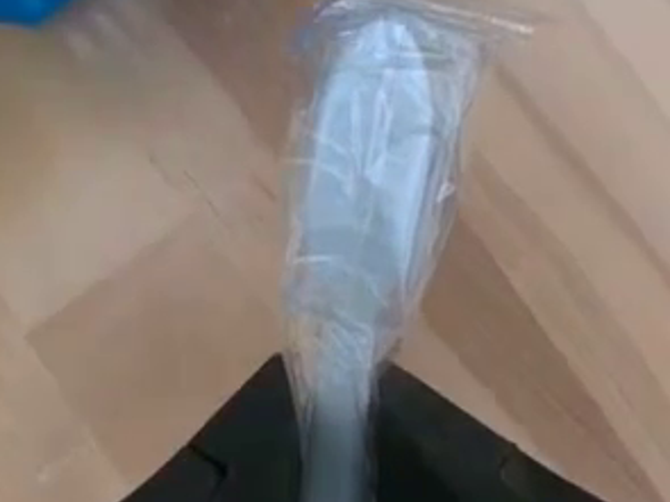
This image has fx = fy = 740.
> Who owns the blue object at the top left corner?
The photo can't tell me who owns the blue object.
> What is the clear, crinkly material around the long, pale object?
It is a clear plastic wrapper.
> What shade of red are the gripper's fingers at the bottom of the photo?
The gripper's fingers aren't red; they are black.
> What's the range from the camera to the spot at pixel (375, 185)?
About 10.3 cm.
